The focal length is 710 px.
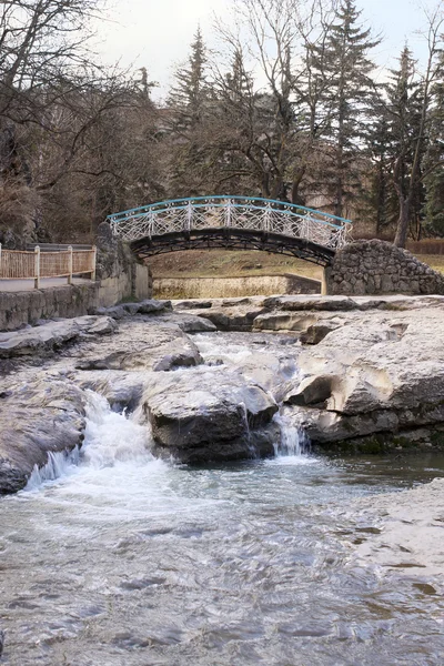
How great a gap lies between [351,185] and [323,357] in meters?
31.4

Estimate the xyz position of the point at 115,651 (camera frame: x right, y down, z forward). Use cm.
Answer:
(-59, 178, 400)

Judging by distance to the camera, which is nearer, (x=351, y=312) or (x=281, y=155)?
(x=351, y=312)

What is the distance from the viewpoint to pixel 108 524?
247 inches

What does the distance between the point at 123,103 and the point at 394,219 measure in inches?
1000

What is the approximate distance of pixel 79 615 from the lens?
4.41 metres

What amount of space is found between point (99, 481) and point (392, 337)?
7195mm

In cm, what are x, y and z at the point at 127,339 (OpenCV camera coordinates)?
(-186, 12, 1398)

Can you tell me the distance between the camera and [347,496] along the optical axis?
7.55m

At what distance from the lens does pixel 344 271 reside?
87.1 ft

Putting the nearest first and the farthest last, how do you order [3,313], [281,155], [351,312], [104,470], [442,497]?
[442,497] < [104,470] < [3,313] < [351,312] < [281,155]

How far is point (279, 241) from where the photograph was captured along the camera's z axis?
26531 millimetres

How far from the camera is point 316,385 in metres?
10.8

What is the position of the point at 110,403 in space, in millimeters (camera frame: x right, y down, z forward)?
(-1585, 1001, 10133)

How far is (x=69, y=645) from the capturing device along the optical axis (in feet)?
13.2

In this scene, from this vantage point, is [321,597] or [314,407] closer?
[321,597]

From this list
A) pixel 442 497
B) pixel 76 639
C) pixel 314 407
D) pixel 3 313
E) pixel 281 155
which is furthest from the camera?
pixel 281 155

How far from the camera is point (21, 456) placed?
759 centimetres

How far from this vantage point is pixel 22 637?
13.4 feet

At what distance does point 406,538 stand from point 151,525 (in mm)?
2161

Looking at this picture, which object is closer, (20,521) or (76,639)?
(76,639)

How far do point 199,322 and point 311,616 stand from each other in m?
14.9

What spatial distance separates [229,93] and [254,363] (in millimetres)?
28408
